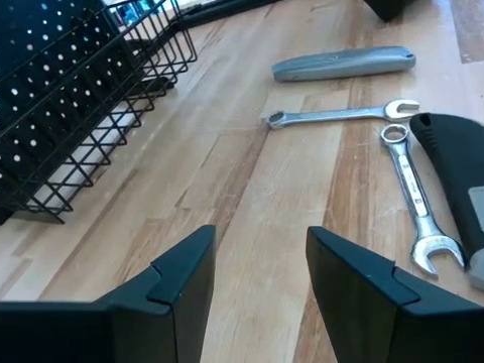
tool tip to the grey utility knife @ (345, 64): 10.6 in
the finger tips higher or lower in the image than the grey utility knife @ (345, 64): lower
